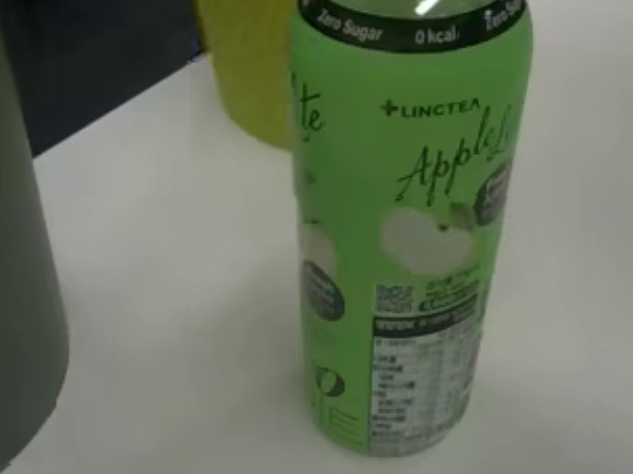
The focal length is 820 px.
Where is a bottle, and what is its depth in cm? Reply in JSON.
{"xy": [410, 72], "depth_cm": 18.7}
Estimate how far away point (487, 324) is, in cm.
34.7
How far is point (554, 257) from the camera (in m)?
0.37
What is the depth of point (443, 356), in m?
0.26
